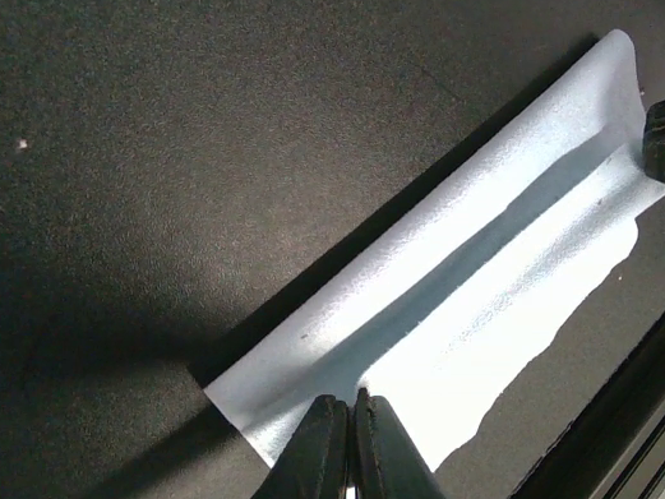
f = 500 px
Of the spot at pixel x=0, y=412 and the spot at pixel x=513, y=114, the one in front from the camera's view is the spot at pixel x=0, y=412.
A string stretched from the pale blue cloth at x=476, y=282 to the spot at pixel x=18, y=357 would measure 9.3cm.
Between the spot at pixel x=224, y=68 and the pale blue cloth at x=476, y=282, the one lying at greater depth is the pale blue cloth at x=476, y=282.
